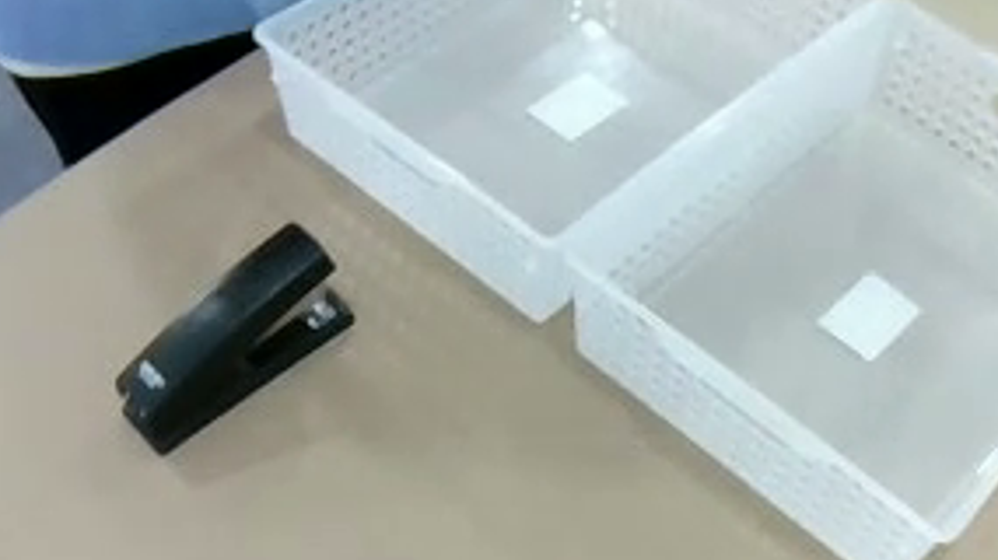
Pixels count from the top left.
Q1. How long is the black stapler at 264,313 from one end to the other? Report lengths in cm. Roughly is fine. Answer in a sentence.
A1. The estimated length of the black stapler at 264,313 is 12 centimeters.

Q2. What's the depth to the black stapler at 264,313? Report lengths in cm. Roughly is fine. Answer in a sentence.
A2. From where the picture was taken, the black stapler at 264,313 is about 57 centimeters away.

